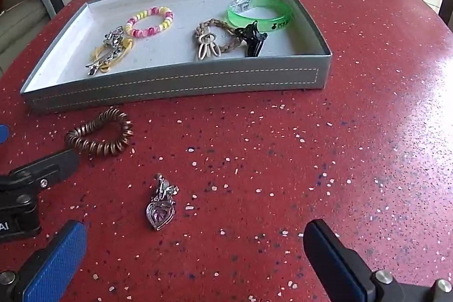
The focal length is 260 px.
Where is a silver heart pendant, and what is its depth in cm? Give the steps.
Location: (160, 211)
Edges: (148, 221), (173, 201)
Size in the image = sqrt((173 - 148)^2 + (221 - 201)^2) = 32 px
True size ≈ 2.0 cm
Distance from the camera = focal length * true size / size in the image = 260 * 2.0 / 32 = 16.2 cm
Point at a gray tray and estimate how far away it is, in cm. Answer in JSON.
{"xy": [160, 54], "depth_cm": 25.3}
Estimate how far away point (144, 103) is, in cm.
22.2
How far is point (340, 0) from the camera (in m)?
0.293
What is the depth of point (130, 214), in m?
0.165
